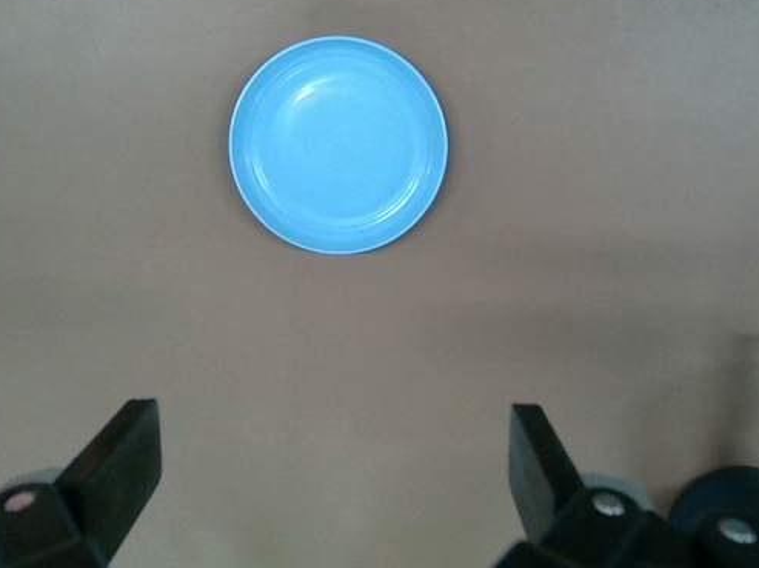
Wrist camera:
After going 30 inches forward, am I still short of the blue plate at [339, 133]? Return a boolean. false
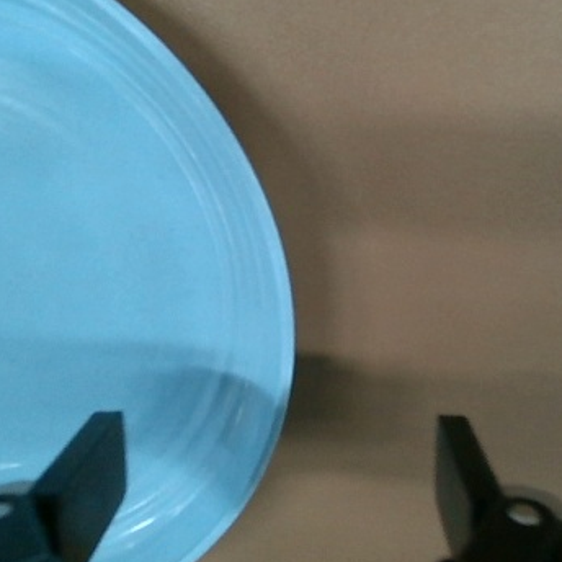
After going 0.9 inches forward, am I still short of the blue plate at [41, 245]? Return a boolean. false
